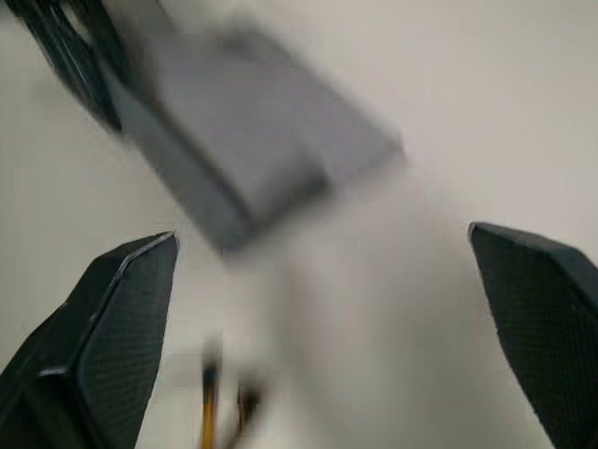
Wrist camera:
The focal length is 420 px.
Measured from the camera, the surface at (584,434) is seven centimetres away.
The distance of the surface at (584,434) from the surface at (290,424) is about ten centimetres.
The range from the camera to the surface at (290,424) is fifteen centimetres.
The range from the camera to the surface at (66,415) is six centimetres.
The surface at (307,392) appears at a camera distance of sixteen centimetres.
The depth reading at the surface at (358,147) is twenty-three centimetres.
